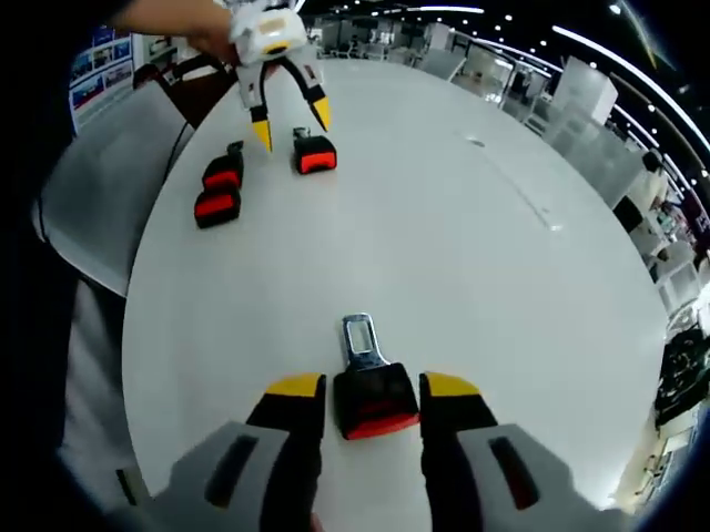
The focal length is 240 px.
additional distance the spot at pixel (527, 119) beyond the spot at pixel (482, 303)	1.989 meters
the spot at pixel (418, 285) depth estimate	0.204 meters
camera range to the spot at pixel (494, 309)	0.198 meters
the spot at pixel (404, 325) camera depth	0.183 meters
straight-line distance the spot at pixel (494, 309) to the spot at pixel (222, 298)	0.248 meters
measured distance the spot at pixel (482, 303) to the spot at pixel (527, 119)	3.718 meters
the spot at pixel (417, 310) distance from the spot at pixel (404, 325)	0.018 meters
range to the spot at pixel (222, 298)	0.177 meters
